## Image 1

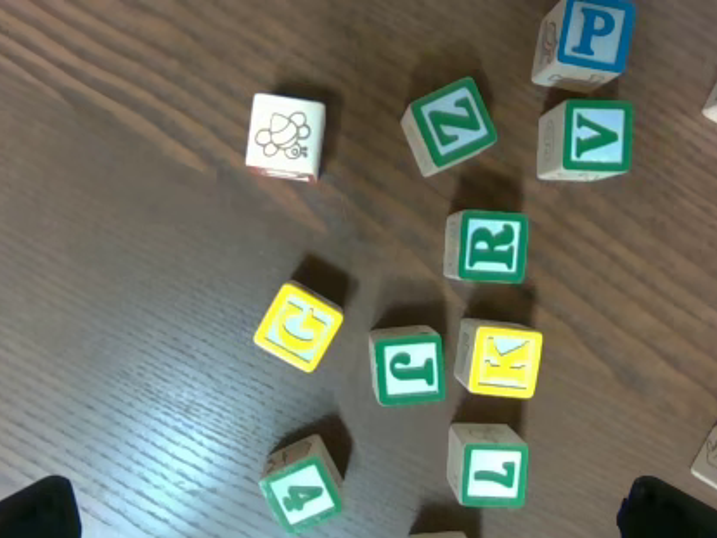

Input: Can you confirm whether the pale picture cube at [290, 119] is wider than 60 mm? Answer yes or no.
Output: No
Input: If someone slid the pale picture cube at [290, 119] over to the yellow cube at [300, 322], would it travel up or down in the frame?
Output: Down
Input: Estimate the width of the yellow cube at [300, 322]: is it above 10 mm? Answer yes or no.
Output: Yes
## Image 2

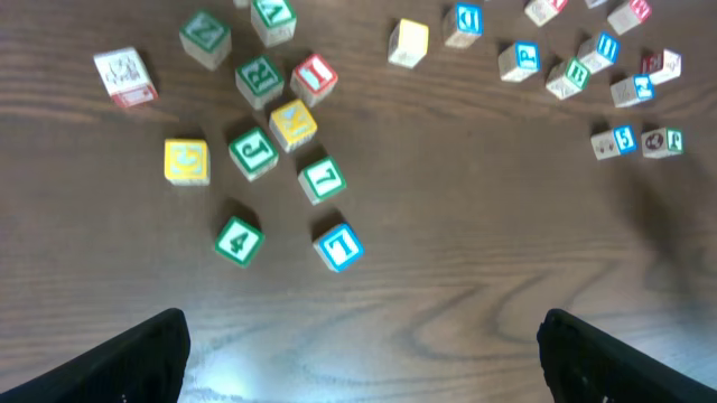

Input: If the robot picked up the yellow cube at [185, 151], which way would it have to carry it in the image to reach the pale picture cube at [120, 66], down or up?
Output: Up
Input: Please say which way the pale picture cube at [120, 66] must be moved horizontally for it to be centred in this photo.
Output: Right
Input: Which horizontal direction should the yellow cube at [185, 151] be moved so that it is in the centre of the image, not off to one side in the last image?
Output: Right
